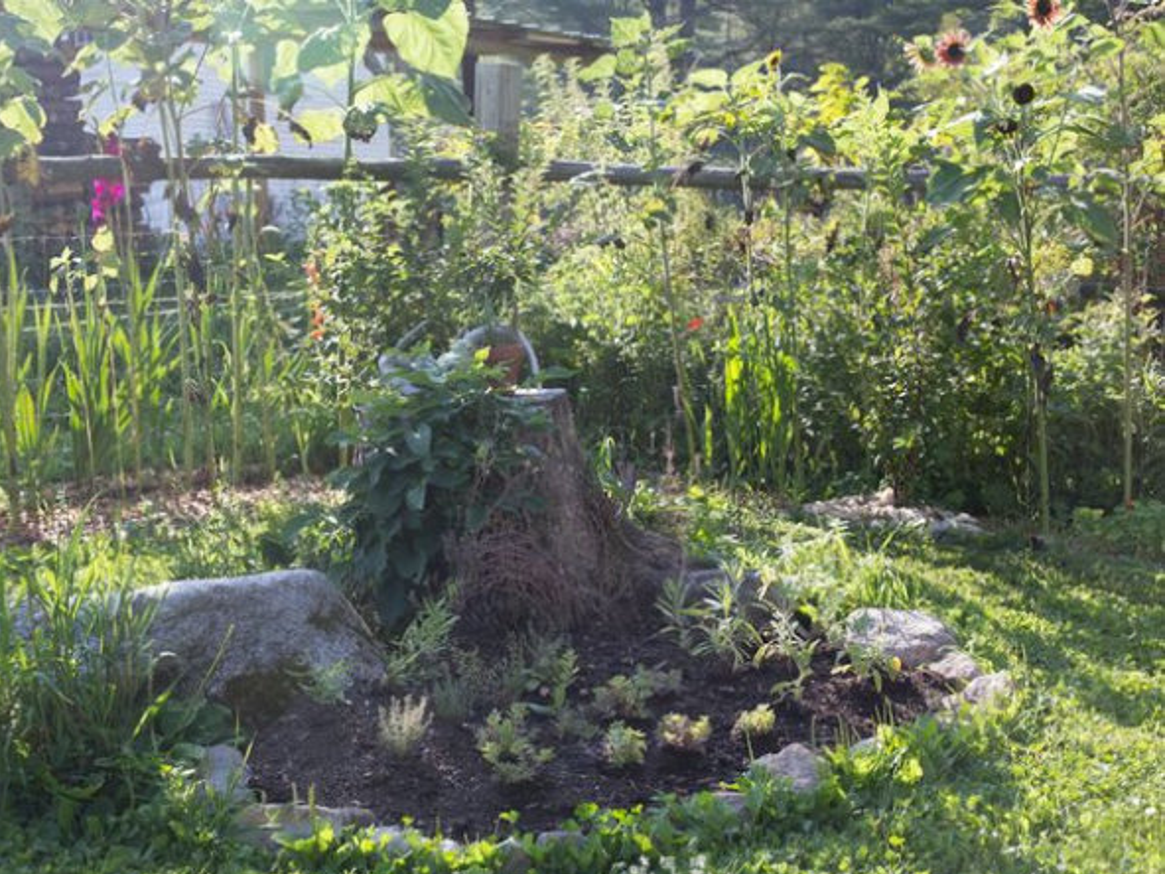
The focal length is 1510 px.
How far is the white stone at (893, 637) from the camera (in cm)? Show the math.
Opposite edges: (847, 617), (949, 651)
Actual size ≈ 29.5 cm
Size in the image = sqrt((949 - 847)^2 + (651 - 617)^2) = 108 px
Depth = focal length * actual size / size in the image = 1510 * 29.5 / 108 = 412.5 cm
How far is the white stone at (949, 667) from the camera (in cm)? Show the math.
Opposite edges: (927, 665), (980, 671)
Actual size ≈ 14.1 cm
Size in the image = sqrt((980 - 927)^2 + (671 - 665)^2) = 53 px
Depth = focal length * actual size / size in the image = 1510 * 14.1 / 53 = 401.7 cm
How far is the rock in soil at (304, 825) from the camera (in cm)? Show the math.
Opposite edges: (235, 825), (376, 821)
Actual size ≈ 29.6 cm
Size in the image = sqrt((376 - 235)^2 + (825 - 821)^2) = 141 px
Depth = focal length * actual size / size in the image = 1510 * 29.6 / 141 = 317.0 cm
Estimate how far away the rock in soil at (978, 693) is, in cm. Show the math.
Opposite edges: (942, 703), (1014, 682)
Actual size ≈ 18.8 cm
Size in the image = sqrt((1014 - 942)^2 + (703 - 682)^2) = 75 px
Depth = focal length * actual size / size in the image = 1510 * 18.8 / 75 = 378.5 cm
